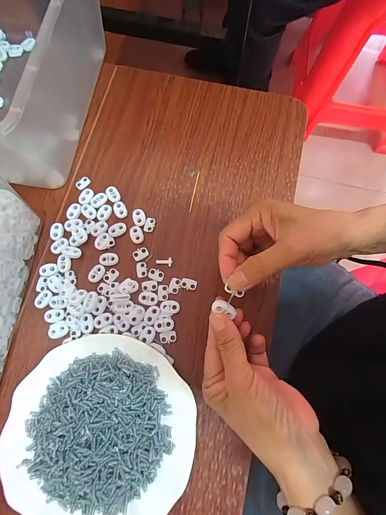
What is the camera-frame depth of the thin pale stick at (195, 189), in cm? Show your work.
Edges: (198, 171), (189, 212)
Real size across the view: about 5.5 cm
Size in pixels = sqrt((198 - 189)^2 + (212 - 171)^2) = 42 px
Focal length: about 290 px
Distance = focal length * real size / size in pixels = 290 * 5.5 / 42 = 38.0 cm
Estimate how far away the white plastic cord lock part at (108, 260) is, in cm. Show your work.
Edges: (99, 259), (118, 259)
Real size across the view: about 2.4 cm
Size in pixels = 118 - 99 = 19 px
Distance = focal length * real size / size in pixels = 290 * 2.4 / 19 = 36.6 cm
